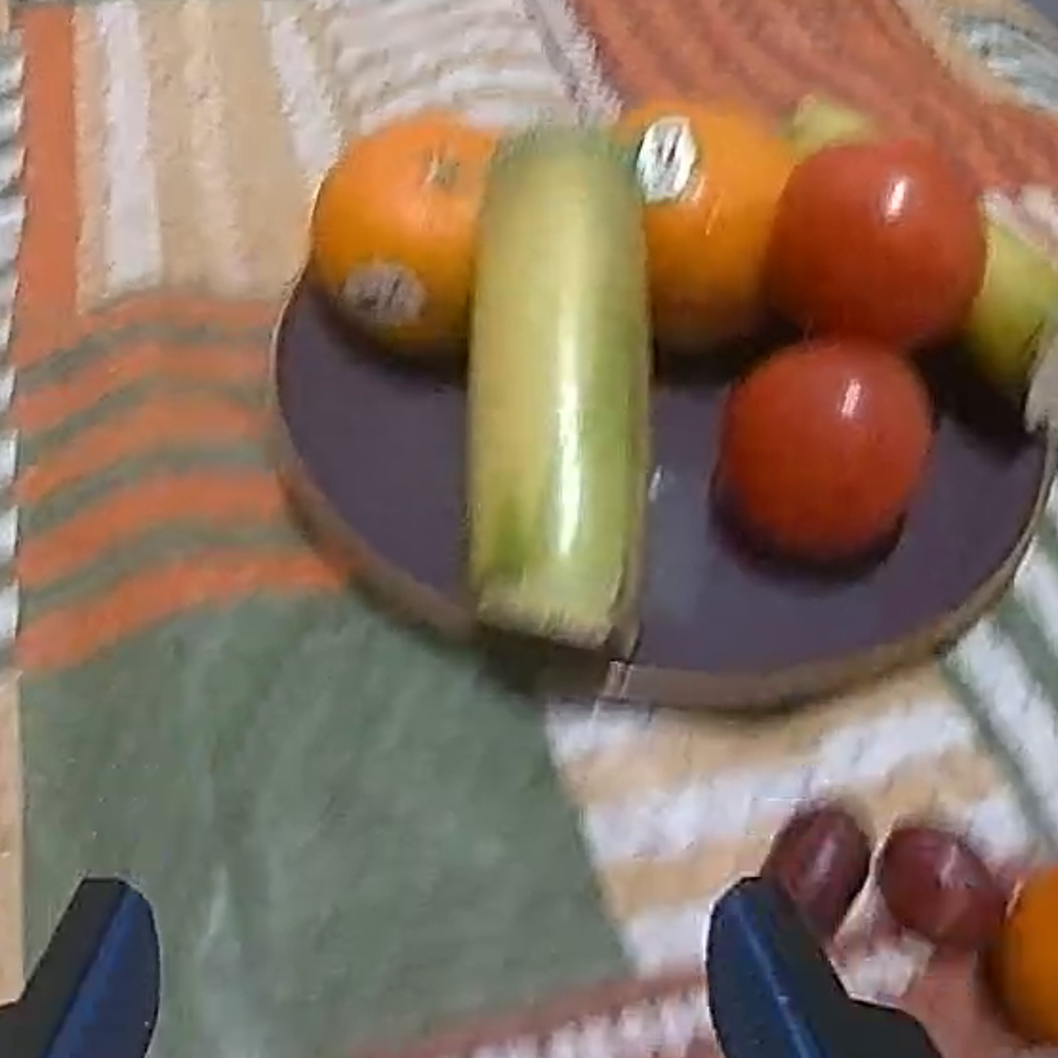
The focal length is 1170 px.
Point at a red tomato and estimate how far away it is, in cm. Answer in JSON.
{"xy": [832, 420], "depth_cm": 23.0}
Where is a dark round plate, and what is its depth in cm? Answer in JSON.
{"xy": [736, 626], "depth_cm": 24.0}
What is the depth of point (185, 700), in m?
0.232
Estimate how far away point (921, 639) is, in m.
0.229
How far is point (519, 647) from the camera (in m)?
0.226
